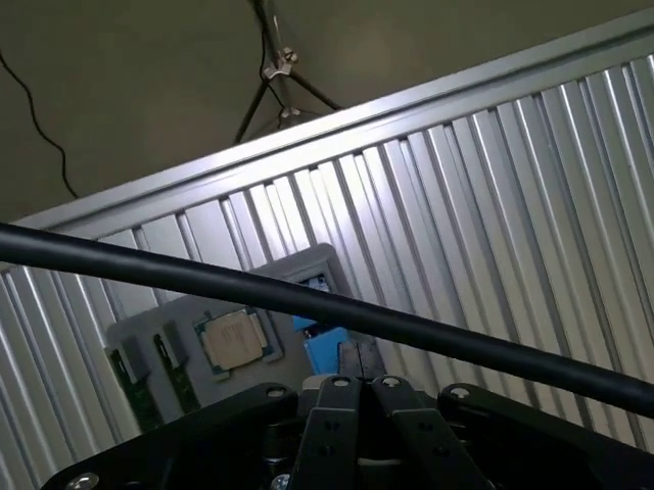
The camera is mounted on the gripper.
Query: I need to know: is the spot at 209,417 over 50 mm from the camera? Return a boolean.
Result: true
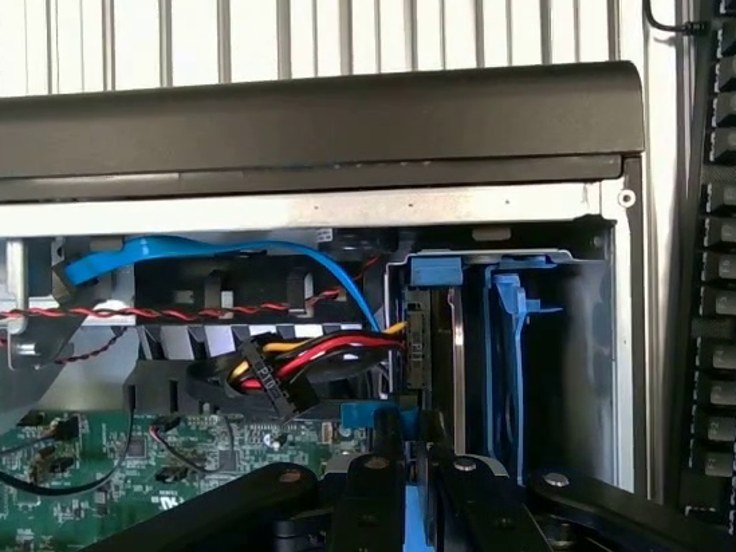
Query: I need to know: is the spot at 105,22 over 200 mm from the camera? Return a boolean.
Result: true
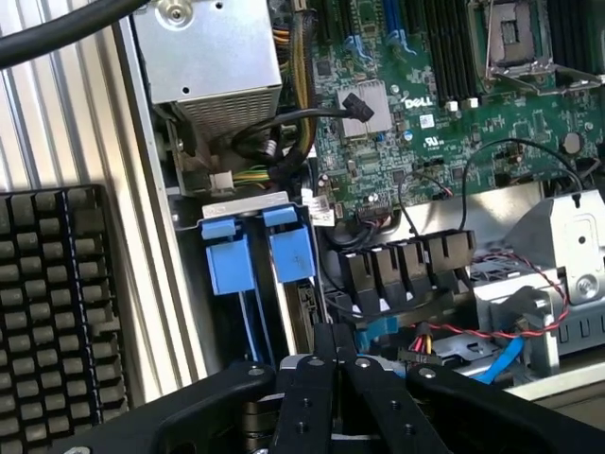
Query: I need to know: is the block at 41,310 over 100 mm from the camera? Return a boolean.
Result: true
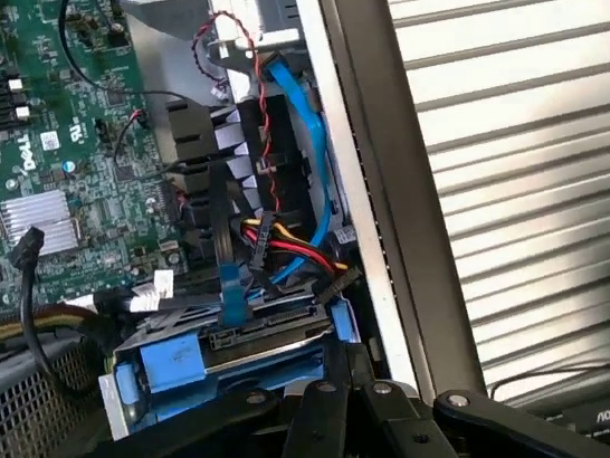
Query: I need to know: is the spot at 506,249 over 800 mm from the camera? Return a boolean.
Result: false
